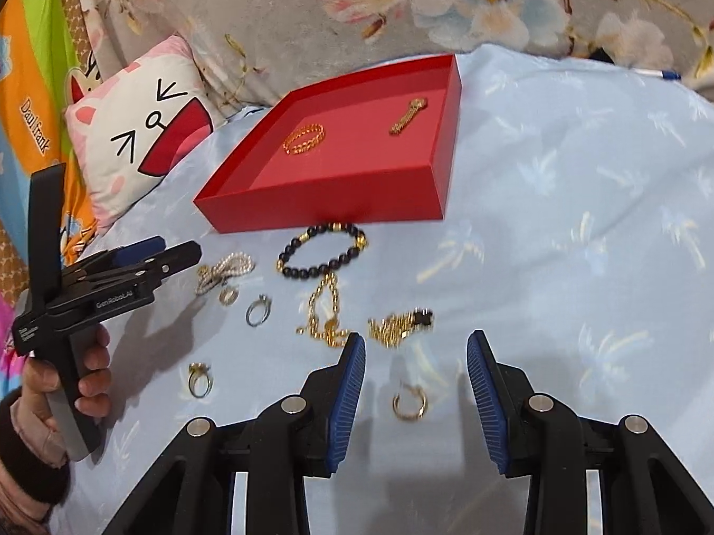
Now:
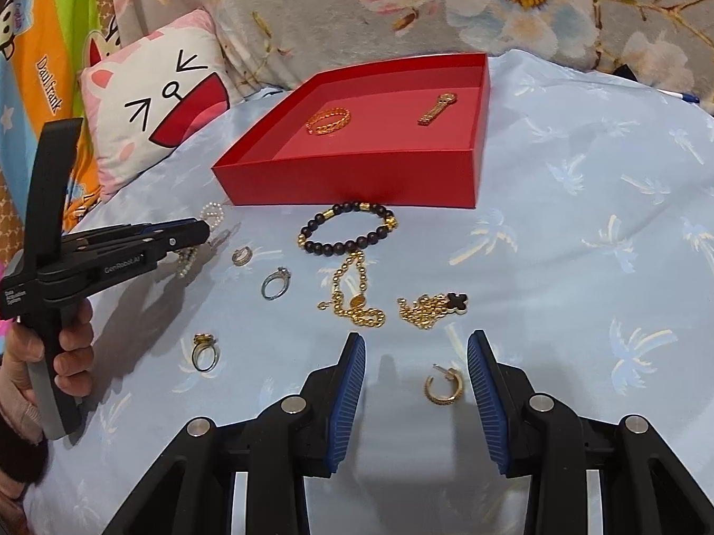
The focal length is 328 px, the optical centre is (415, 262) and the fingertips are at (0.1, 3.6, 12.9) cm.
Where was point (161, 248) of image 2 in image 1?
[155, 277]
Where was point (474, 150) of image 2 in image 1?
[435, 162]
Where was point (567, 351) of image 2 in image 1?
[533, 362]
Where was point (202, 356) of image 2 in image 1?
[197, 383]
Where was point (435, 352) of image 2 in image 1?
[402, 369]
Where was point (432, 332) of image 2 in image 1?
[399, 350]
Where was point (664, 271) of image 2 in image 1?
[640, 268]
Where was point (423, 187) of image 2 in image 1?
[393, 202]
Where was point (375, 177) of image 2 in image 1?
[347, 195]
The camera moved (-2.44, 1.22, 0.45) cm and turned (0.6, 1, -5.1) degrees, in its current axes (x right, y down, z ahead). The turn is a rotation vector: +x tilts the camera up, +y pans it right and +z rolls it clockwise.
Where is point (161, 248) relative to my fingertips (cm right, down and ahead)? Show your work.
In image 1: (155, 277)
Lens distortion: too large to triangulate
Depth by eye ≈ 16.8 cm
Right of the camera ≈ -16.7 cm
Down from the camera ≈ -0.9 cm
Offset = (right, down, depth) − fingertips = (-16.7, -0.9, 16.8) − (0.1, 3.6, 12.9) = (-16.8, -4.5, 3.9) cm
Is that point where the fingertips would close? no
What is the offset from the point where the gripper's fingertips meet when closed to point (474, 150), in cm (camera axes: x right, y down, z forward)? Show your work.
In image 1: (435, 162)
Lens distortion: too large to triangulate
Depth by eye ≈ 20.2 cm
Right of the camera ≈ 3.8 cm
Down from the camera ≈ -7.3 cm
Offset = (right, down, depth) − fingertips = (3.8, -7.3, 20.2) − (0.1, 3.6, 12.9) = (3.7, -10.9, 7.3) cm
Is that point where the fingertips would close? no
